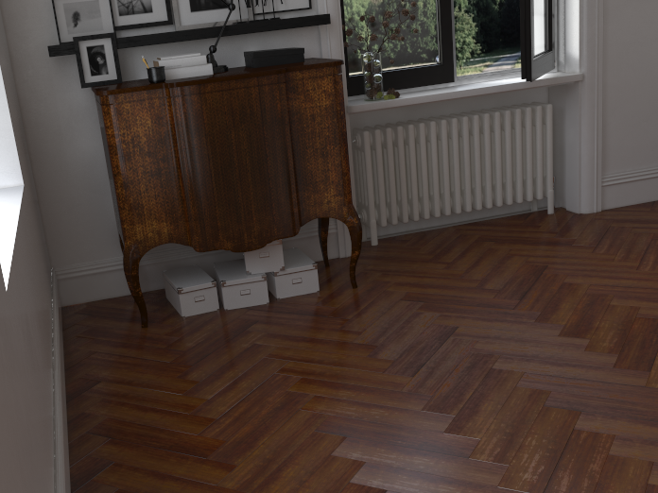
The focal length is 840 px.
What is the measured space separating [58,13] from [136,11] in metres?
0.41

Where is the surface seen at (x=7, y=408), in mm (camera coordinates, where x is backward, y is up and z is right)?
(-1619, -323, -641)

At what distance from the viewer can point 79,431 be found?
3.17m

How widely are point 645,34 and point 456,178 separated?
1.48m

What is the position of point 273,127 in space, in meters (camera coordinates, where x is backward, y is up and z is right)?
(-4.14, 0.58, -0.27)

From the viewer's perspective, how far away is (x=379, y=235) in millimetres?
5611

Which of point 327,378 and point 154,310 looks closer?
point 327,378

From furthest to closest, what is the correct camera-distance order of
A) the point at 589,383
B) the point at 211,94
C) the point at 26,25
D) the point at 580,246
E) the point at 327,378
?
the point at 580,246
the point at 26,25
the point at 211,94
the point at 327,378
the point at 589,383

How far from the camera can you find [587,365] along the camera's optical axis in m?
3.39

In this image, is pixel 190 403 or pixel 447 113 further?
pixel 447 113

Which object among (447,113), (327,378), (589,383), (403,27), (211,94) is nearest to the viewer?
(589,383)

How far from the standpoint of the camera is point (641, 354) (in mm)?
3449

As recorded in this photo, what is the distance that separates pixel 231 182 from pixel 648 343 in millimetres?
2021

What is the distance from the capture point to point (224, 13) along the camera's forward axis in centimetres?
459

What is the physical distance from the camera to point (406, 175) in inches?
212

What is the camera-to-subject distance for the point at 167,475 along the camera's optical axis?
2804 mm

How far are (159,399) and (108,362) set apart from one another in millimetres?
549

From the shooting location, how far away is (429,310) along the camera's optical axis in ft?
13.6

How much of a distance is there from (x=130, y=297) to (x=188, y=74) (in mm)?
1360

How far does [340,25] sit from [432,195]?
4.12 feet

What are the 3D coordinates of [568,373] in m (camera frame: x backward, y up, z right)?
(-3.33, -0.50, 0.93)

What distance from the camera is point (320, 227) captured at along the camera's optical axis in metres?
4.93

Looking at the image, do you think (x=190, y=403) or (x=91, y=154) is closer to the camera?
(x=190, y=403)
